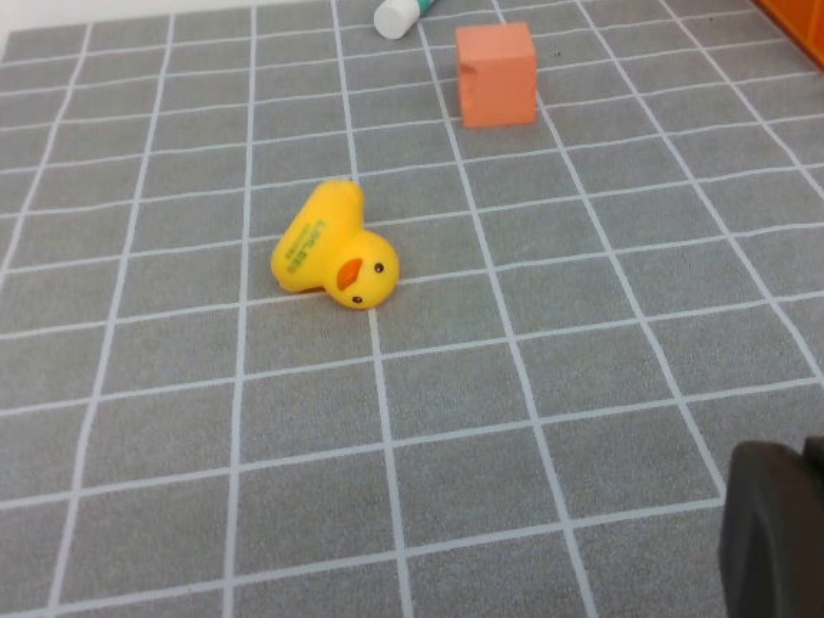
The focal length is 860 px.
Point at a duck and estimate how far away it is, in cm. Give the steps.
Position in the image: (326, 251)
Opposite edges: (294, 218), (394, 288)
Span in the image = √((394 - 294)² + (288 - 218)²) = 122 px
Actual span ≈ 4.5 cm
Distance from the camera = focal length · actual span / span in the image = 860 · 4.5 / 122 = 31.7 cm
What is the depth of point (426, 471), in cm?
27.6
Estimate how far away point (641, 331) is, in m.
0.317
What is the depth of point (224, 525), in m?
0.265
